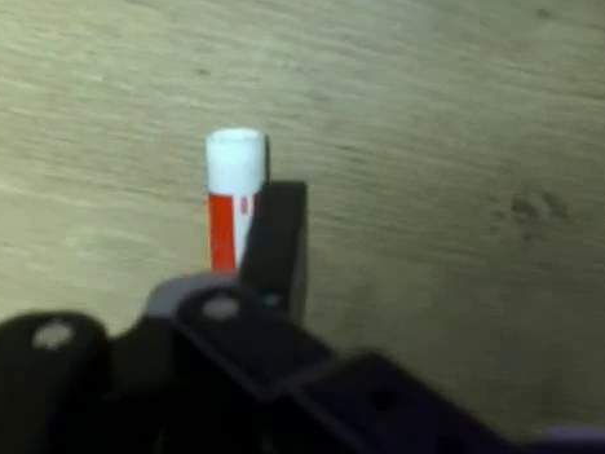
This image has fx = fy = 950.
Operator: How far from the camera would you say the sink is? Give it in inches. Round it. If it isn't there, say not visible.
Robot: not visible
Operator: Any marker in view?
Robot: yes
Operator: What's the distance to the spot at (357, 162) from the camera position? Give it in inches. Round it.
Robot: ~12 inches
